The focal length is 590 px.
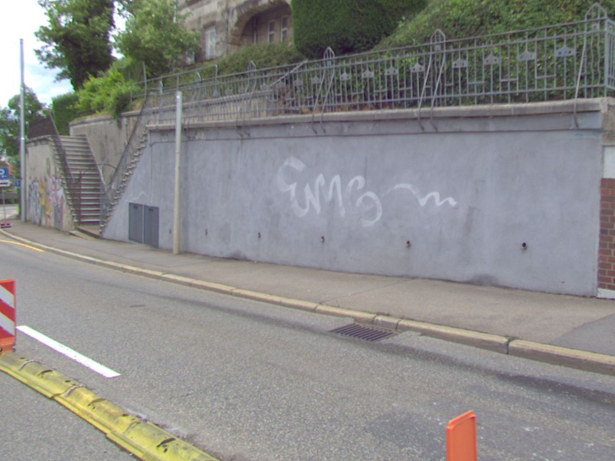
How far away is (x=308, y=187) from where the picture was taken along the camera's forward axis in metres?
10.9

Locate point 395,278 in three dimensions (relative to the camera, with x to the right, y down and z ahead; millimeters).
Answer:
(1403, 744, 9273)

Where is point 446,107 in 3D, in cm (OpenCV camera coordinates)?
(203, -174, 829)

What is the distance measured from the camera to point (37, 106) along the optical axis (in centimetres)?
4055

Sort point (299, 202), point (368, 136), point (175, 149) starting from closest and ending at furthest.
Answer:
point (368, 136) < point (299, 202) < point (175, 149)

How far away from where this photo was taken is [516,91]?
797 centimetres

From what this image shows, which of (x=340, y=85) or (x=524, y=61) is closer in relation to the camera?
(x=524, y=61)

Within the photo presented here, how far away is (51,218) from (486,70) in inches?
918

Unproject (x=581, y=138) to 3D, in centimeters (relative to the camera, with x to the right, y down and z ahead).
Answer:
(345, -112, 702)

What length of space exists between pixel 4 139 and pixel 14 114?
70.6 inches

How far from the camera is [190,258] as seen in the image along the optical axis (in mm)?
13836

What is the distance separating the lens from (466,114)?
803cm

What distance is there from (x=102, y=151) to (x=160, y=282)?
15795mm

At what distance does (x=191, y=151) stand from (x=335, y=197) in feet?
17.4

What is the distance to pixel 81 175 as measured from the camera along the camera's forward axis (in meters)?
25.9

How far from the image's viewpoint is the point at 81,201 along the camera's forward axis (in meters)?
24.7

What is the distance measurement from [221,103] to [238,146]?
4.01 meters

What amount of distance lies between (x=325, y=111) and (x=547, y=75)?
17.5 ft

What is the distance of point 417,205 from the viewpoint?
355 inches

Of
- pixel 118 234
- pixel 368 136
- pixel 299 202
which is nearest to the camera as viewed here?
pixel 368 136

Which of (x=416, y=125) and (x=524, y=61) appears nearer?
(x=524, y=61)

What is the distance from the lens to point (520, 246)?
7775 mm

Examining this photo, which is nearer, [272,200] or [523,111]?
[523,111]
